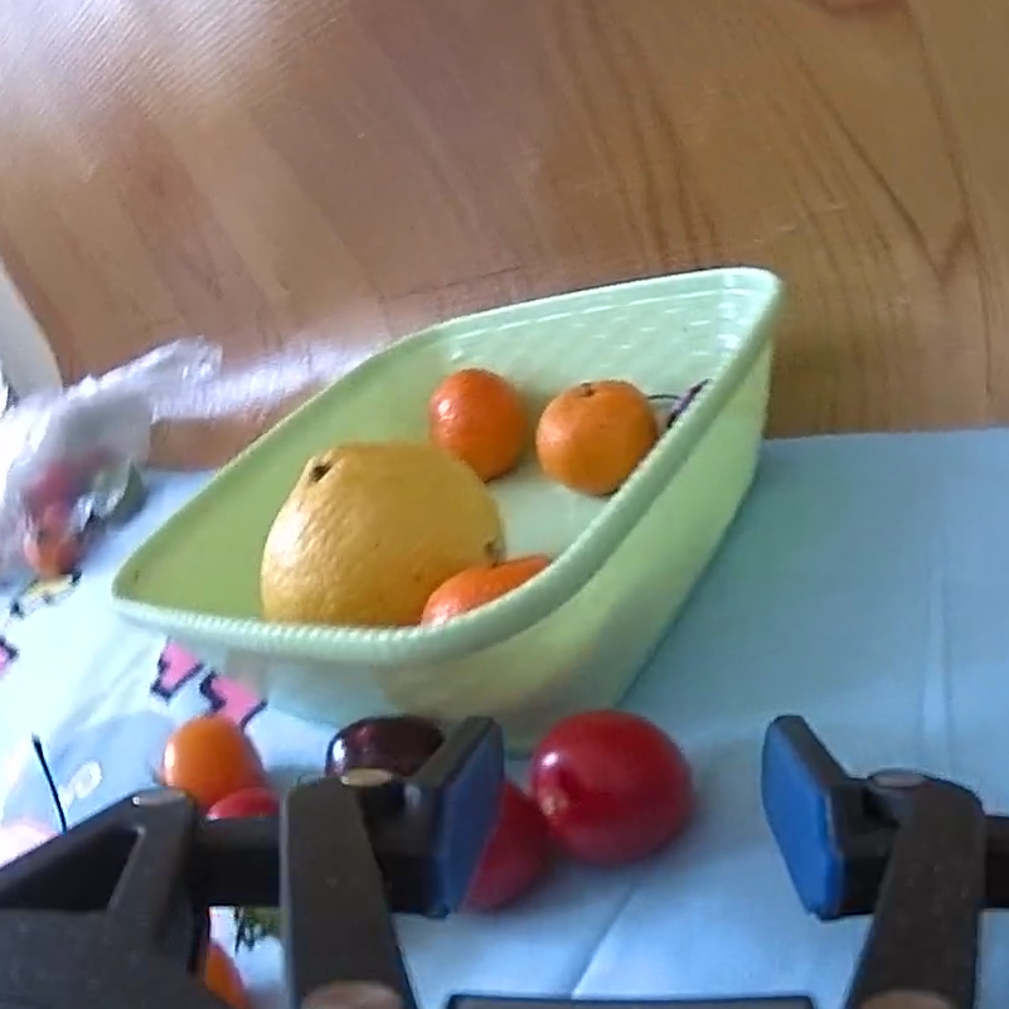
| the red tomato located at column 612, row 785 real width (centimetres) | 3 |
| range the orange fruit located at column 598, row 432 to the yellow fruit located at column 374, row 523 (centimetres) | 8 |
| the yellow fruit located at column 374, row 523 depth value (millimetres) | 210 |
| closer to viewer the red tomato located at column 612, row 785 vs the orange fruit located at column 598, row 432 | red tomato |
